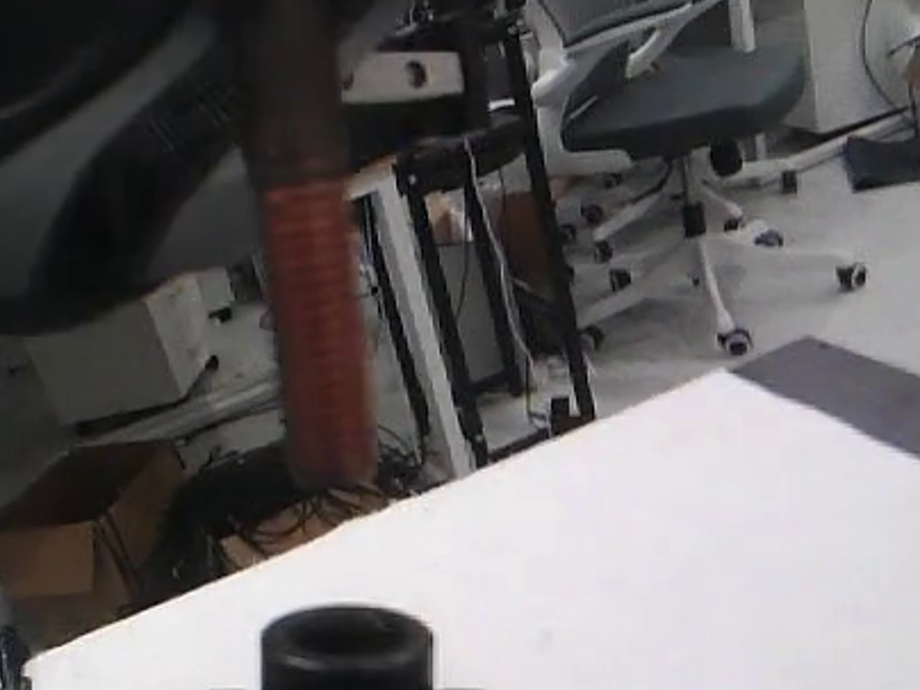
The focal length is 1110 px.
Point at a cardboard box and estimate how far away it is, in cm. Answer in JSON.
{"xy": [71, 543], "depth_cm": 207.0}
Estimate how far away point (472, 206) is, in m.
2.340
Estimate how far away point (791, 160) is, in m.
3.235
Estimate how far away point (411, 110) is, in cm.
19.2
